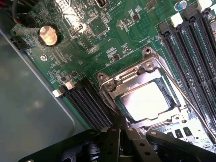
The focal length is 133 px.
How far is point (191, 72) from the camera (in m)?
0.13
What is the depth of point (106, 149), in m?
0.08
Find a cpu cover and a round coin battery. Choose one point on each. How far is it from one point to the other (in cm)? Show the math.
Cpu cover: pixel (135, 76), depth ≈ 13.5 cm
Round coin battery: pixel (48, 35), depth ≈ 13.5 cm
Difference across the image ≈ 9.8 cm
Depth difference = 13.5 − 13.5 = 0.0 cm
Total distance = √(difference across the image² + depth difference²) = √(9.8² + 0.0²) = 9.8 cm
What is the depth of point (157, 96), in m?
0.14
